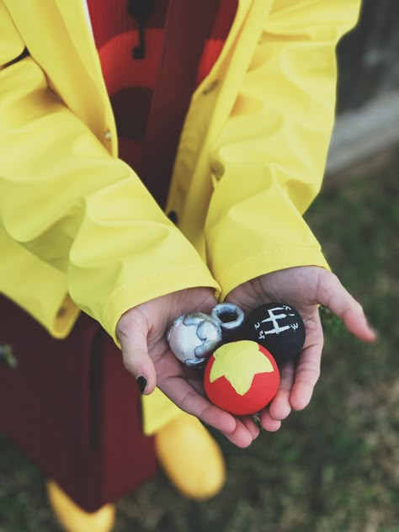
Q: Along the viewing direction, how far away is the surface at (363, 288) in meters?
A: about 1.7 m
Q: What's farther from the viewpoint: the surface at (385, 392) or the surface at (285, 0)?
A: the surface at (385, 392)
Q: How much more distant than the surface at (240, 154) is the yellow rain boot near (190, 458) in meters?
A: about 0.4 m
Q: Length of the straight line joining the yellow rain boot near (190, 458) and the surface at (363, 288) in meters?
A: about 0.5 m
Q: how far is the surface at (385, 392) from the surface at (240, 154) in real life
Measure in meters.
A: about 0.6 m
